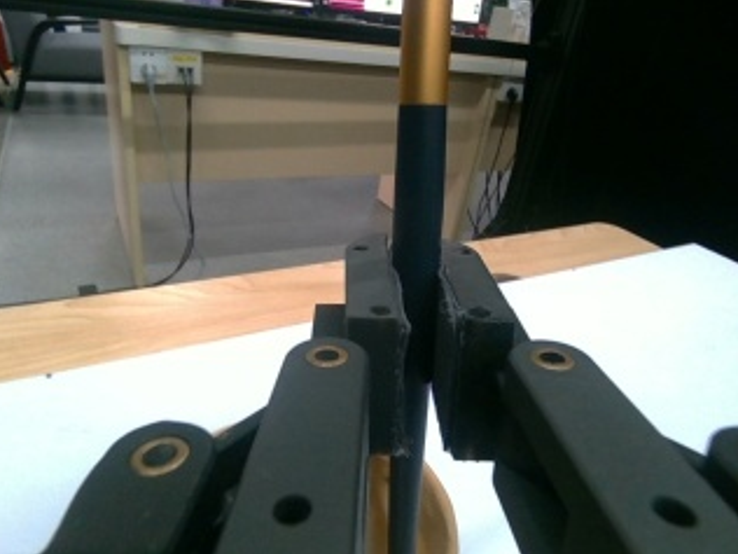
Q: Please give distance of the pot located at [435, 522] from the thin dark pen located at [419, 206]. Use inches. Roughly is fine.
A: roughly 3 inches
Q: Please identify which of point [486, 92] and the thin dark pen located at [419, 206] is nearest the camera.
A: the thin dark pen located at [419, 206]
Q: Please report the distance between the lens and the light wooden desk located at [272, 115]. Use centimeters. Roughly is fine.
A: roughly 145 centimeters
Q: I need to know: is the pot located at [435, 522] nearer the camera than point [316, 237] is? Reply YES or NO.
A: YES
